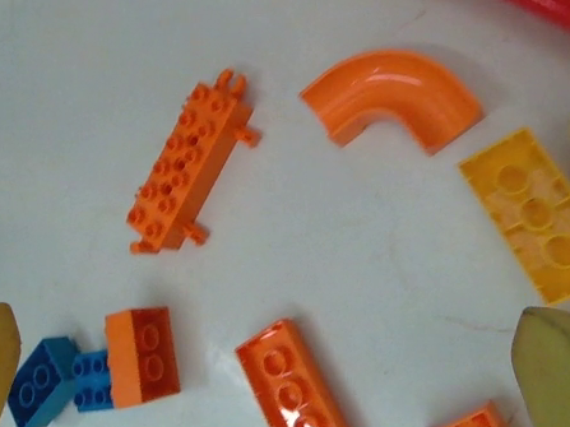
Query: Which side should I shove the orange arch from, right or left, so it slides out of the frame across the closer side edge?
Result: left
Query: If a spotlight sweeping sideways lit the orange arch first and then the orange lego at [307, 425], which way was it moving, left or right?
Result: left
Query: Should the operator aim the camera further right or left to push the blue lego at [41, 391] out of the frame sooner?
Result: right
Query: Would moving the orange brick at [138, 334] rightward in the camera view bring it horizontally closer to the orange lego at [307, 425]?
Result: yes
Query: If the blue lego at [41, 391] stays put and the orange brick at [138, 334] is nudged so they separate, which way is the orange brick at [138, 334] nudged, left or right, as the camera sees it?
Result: right
